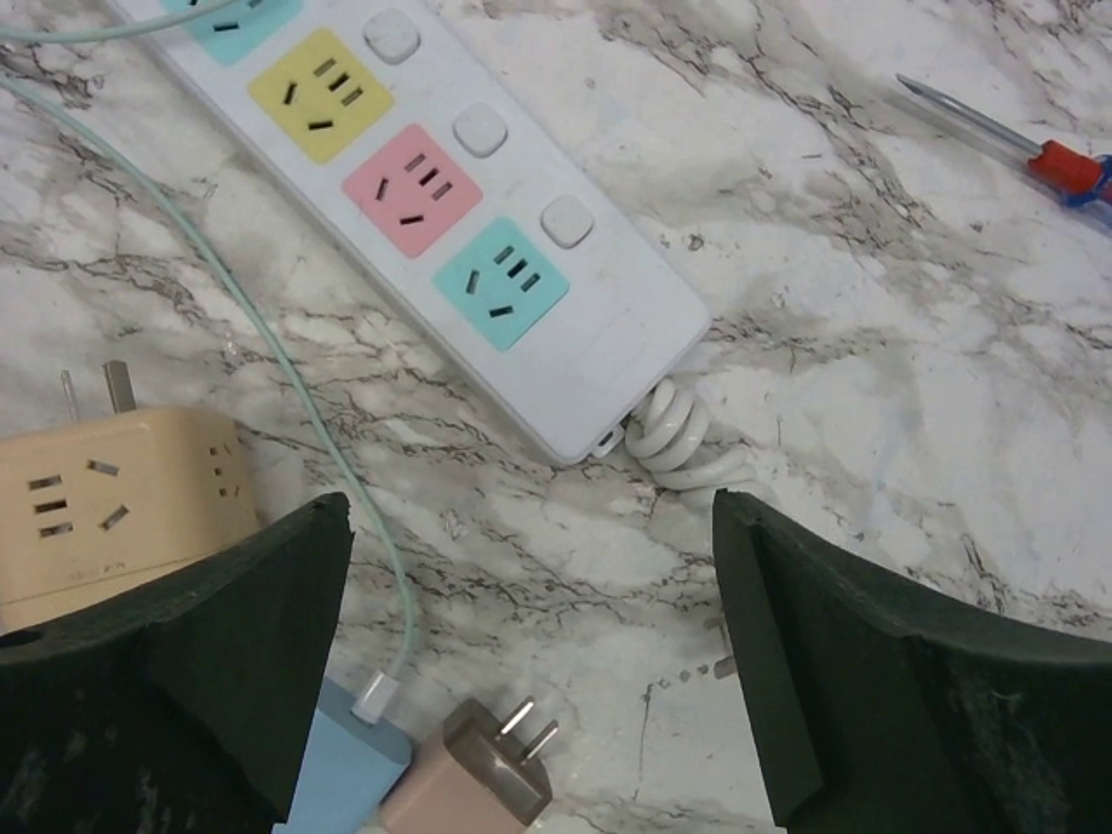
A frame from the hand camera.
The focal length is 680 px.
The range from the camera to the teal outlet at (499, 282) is 22.7 cm.
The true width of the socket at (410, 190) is 3.4 cm.
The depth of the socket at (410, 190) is 22.3 cm.
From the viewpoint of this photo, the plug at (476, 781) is 22.2 cm away.
